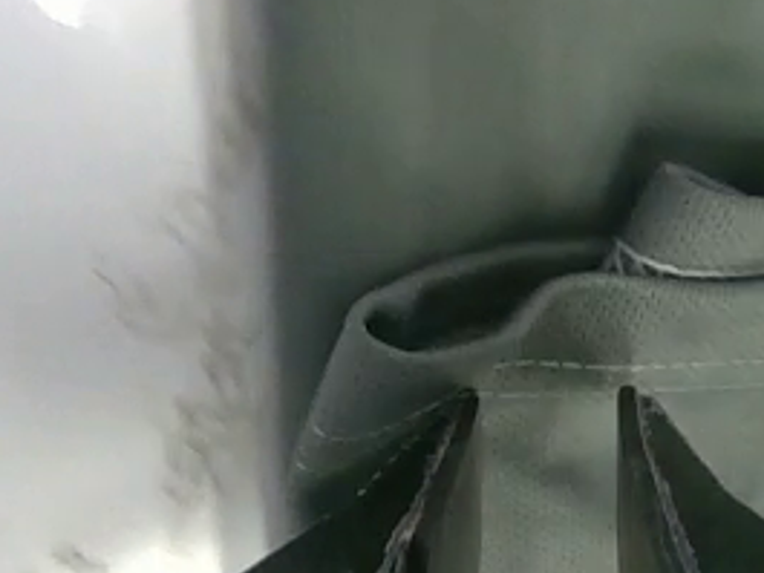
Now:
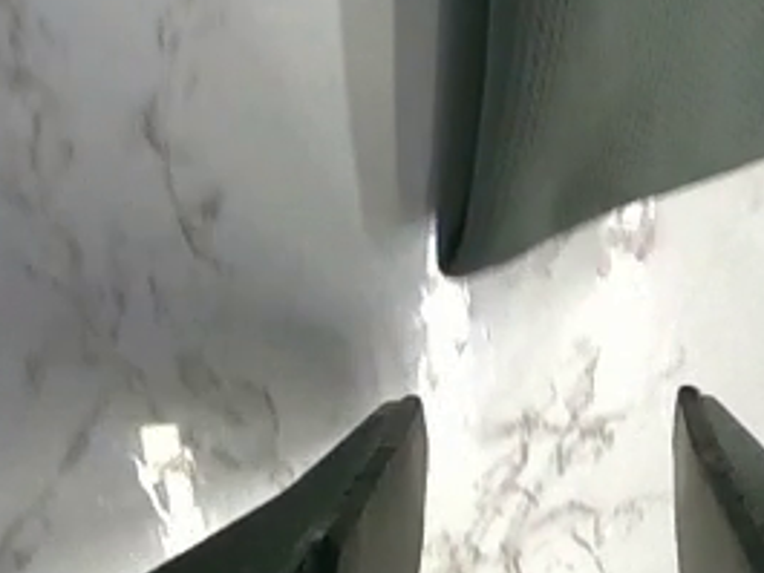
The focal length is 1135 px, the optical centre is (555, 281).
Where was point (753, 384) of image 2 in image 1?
out of view
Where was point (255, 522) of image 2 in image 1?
on the gripper
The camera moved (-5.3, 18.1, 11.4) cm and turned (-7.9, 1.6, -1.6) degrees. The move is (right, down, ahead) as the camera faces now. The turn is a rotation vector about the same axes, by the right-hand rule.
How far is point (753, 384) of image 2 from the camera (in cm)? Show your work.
Match in image 1: out of view, so can't triangulate
Depth by eye ≈ 22.9 cm
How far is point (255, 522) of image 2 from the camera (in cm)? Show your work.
Match in image 1: it moves with the camera, so can't triangulate
Depth by eye ≈ 10.0 cm
